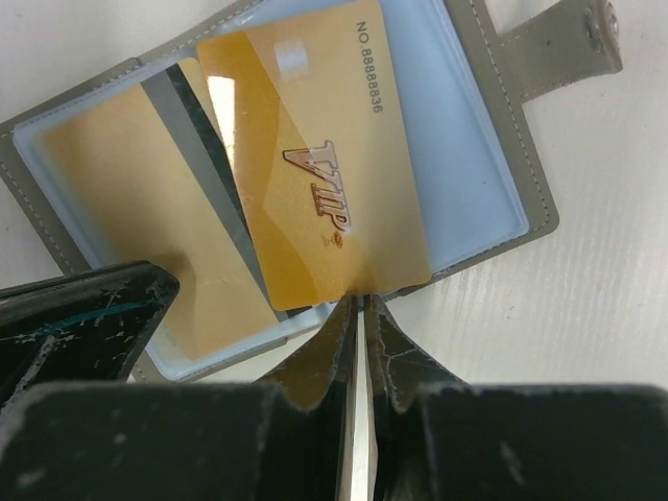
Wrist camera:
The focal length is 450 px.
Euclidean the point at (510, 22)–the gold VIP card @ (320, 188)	3.0 in
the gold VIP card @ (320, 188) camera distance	5.5 in
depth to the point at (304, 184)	5.6 in
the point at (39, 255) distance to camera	6.5 in
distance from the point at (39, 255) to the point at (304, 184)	4.0 in
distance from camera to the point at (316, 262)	5.8 in
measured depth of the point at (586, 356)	6.2 in
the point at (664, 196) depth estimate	5.6 in
